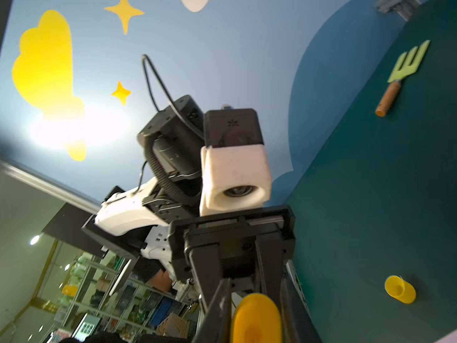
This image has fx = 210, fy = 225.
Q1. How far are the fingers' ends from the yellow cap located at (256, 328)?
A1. 1.5 cm

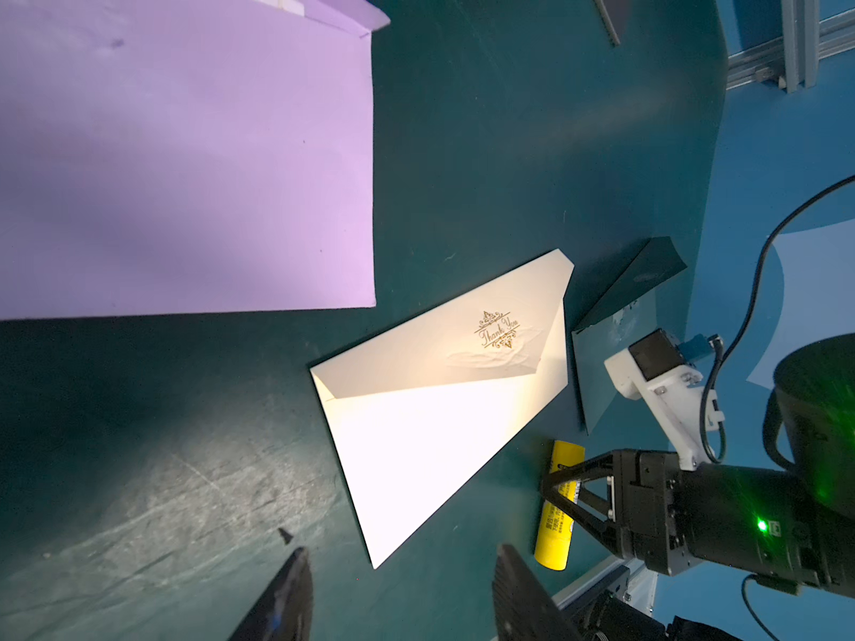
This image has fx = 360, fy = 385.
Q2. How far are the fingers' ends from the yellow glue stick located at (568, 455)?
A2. 24.7 cm

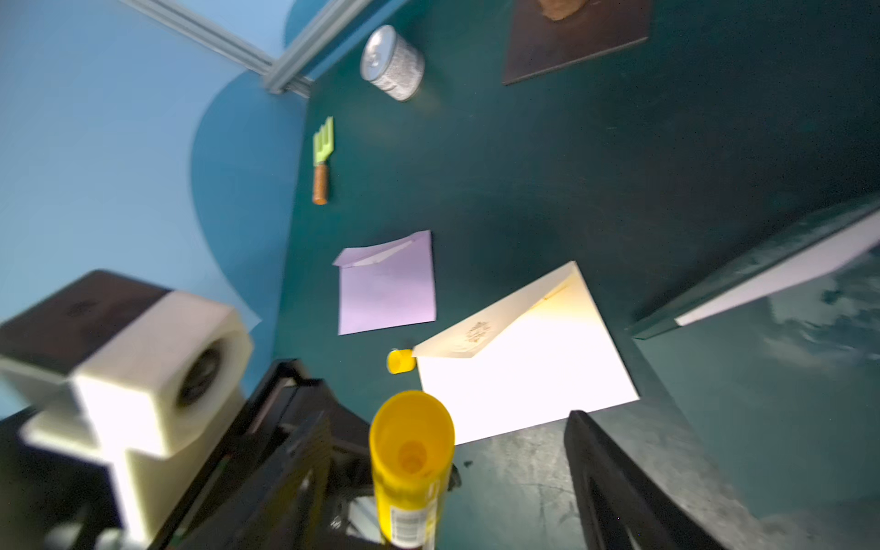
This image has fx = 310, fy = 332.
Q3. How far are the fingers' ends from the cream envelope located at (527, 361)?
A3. 21.9 cm

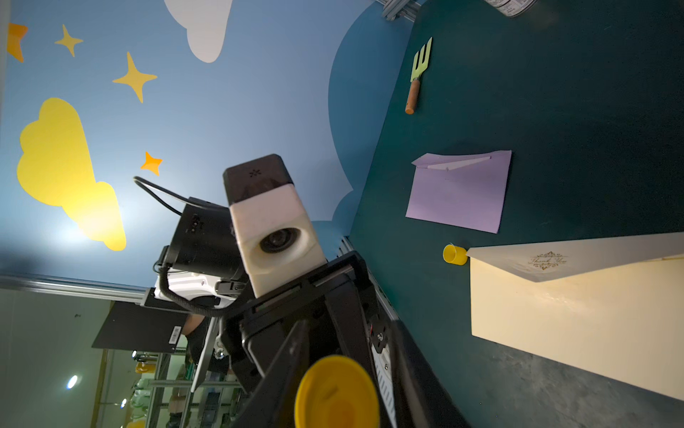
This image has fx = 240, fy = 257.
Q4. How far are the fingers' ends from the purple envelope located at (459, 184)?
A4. 37.2 cm

